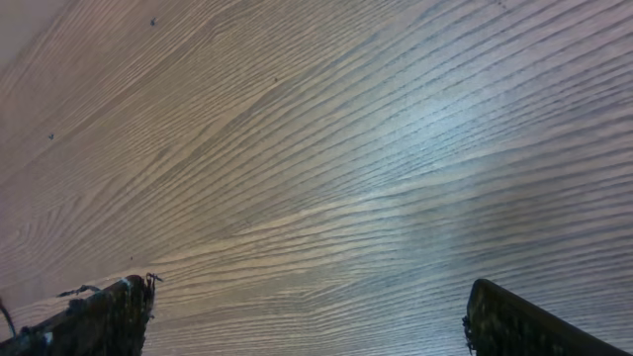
The spot at (244,135) lies at roughly 32.6 cm from the camera.
The spot at (63,144) lies at roughly 46.4 cm from the camera.
The spot at (361,185) lies at roughly 27.6 cm from the camera.
